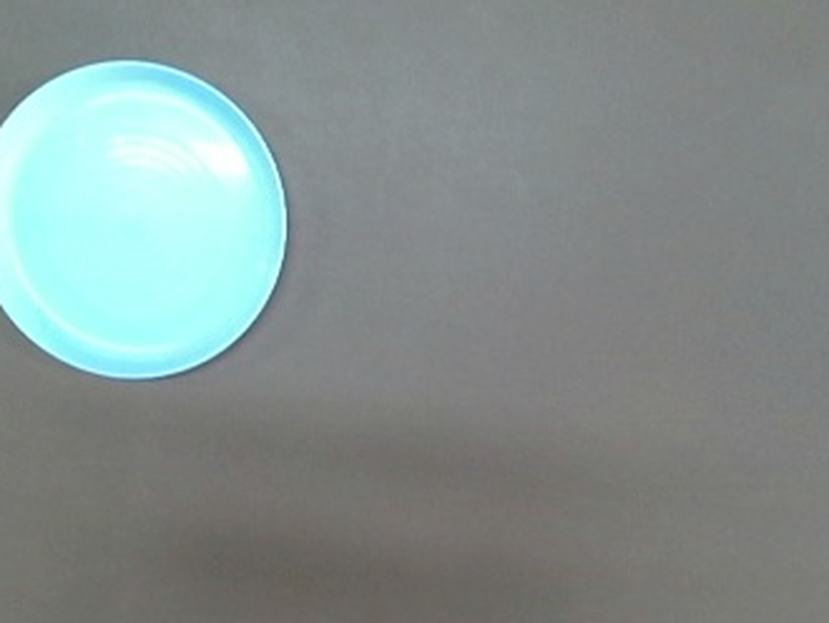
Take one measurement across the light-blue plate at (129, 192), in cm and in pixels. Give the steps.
Real size ≈ 18.7 cm
Edges: (130, 61), (130, 378)
Size in pixels = 378 − 61 = 317 px
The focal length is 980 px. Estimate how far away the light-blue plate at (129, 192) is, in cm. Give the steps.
Depth = focal length × real size / size in pixels = 980 × 18.7 / 317 = 57.8 cm
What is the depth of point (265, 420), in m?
0.611
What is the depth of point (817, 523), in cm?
61.4
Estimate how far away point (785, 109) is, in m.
0.574
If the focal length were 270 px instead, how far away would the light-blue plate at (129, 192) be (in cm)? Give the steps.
Depth = focal length × real size / size in pixels = 270 × 18.7 / 317 = 15.9 cm
